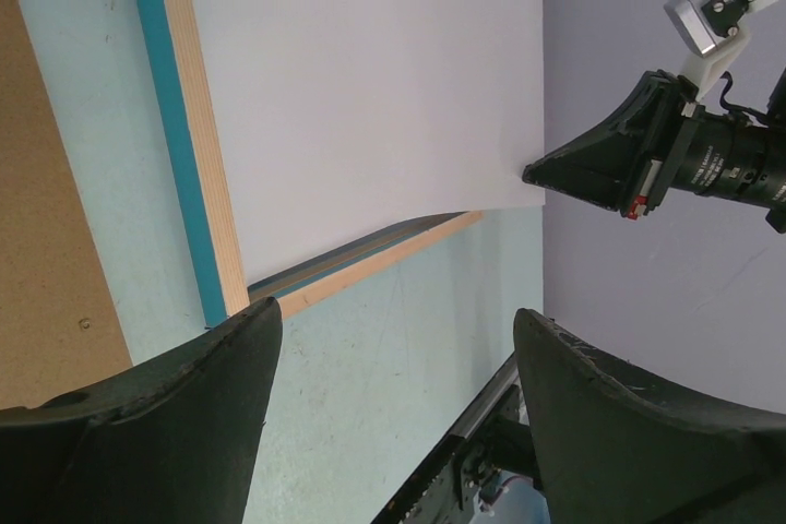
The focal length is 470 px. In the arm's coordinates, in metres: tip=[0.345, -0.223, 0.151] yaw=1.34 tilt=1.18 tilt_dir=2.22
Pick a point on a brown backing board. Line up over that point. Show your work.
Brown backing board: pixel (30, 343)
Spot straight below the gripper: (152, 287)
Offset right in the image ≈ -0.052 m
Offset up in the image ≈ -0.015 m
Image right, in the arm's axes = (cos(yaw), sin(yaw)) = (cos(1.34), sin(1.34)) = (0.229, 0.973)
Image up, in the arm's axes = (-sin(yaw), cos(yaw)) = (-0.973, 0.229)
Move = offset right × image right + offset up × image up = -0.052 × (0.229, 0.973) + (-0.015) × (-0.973, 0.229) = (0.003, -0.054) m
Goal = tip + move = (0.345, -0.223) + (0.003, -0.054) = (0.348, -0.277) m
Distance to move = √(0.003² + (-0.054)²) = 0.054 m
Lined up already (within 0.02 m)? 0.054 ≥ 0.02, so no
